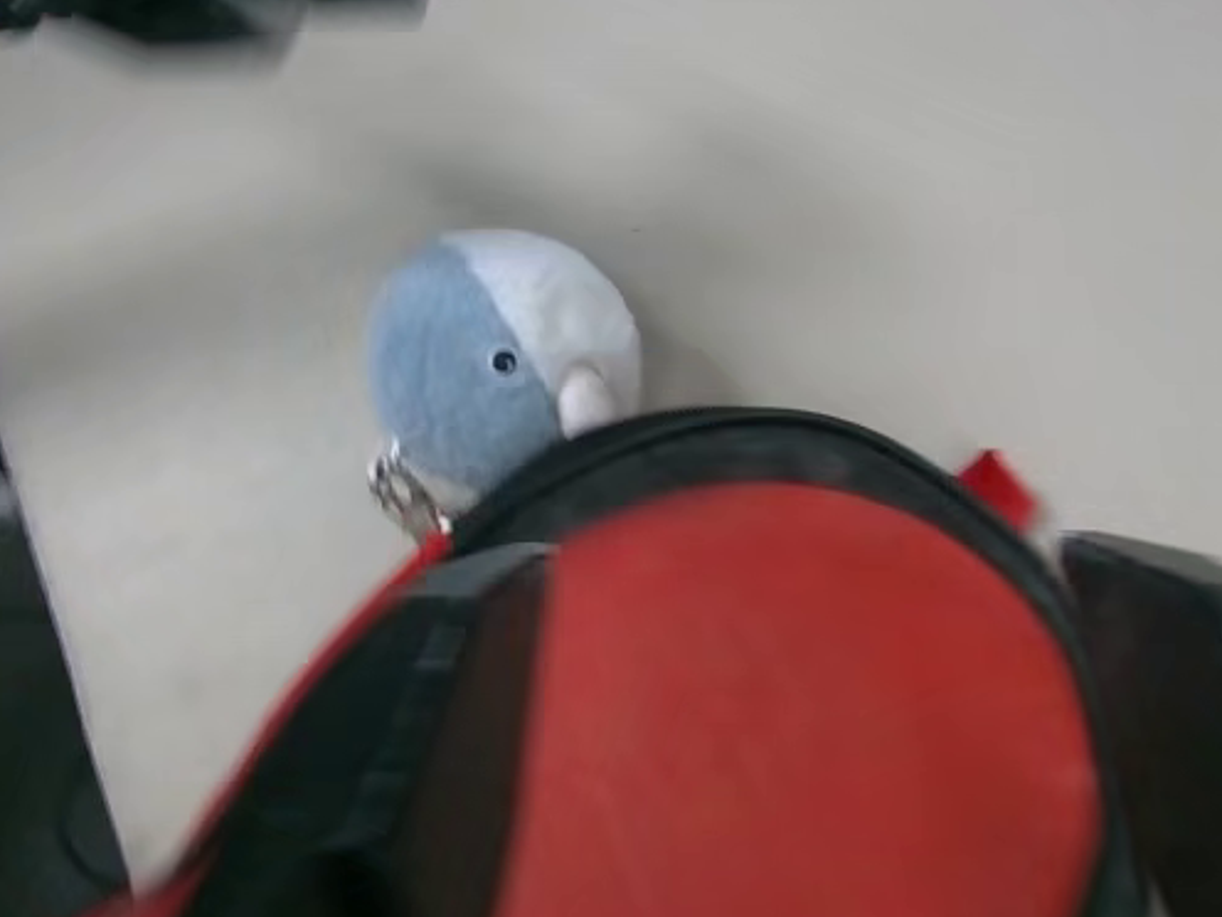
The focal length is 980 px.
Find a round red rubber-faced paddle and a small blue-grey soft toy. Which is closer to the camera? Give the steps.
Round red rubber-faced paddle: pixel (814, 797), depth ≈ 19.8 cm
Small blue-grey soft toy: pixel (501, 341), depth ≈ 23.4 cm
Compare the depths: 19.8 < 23.4
Closer: round red rubber-faced paddle
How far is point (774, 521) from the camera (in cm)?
23.7
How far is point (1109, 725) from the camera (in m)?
0.091
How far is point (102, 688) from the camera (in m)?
0.252
